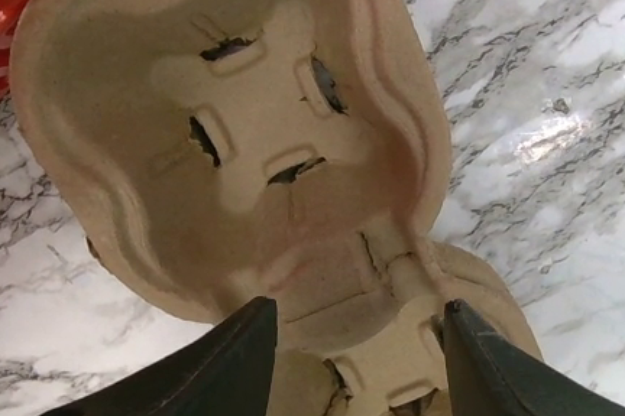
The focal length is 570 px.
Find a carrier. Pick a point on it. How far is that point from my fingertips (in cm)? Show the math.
Where the fingertips would meet: at (358, 306), depth ≈ 14.9 cm
Carrier: at (227, 113), depth ≈ 18.9 cm
Ahead = object depth - fingertip depth = 18.9 - 14.9 = 4.0 cm
Right of the fingertips ≈ -4.6 cm
Down from the fingertips ≈ -5.9 cm
Total distance = √(ahead² + right² + down²) = √(4.0² + (-4.6)² + (-5.9)²) = 8.5 cm
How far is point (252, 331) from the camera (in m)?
0.118
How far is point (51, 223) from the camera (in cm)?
22.7
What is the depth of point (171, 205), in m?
0.172
